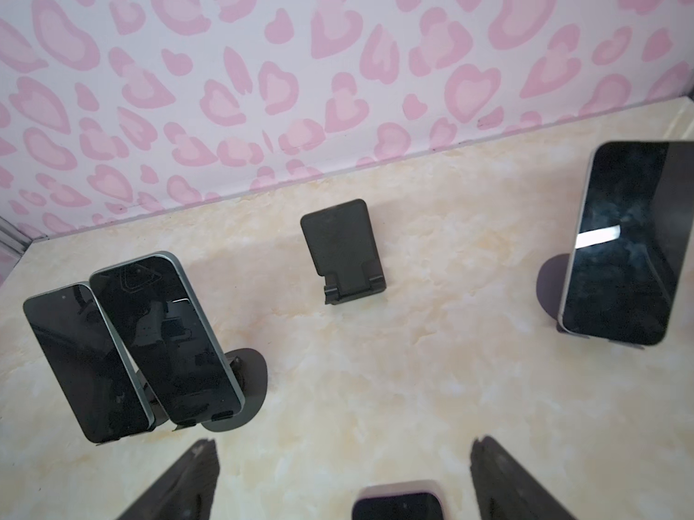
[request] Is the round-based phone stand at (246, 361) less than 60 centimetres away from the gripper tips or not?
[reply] yes
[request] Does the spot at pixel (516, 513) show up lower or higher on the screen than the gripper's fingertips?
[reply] lower
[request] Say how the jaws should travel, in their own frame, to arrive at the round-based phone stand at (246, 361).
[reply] left by 10.3 centimetres / down by 14.9 centimetres / forward by 21.5 centimetres
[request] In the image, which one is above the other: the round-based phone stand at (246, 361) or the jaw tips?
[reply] the round-based phone stand at (246, 361)
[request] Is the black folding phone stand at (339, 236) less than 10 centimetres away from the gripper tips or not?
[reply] no
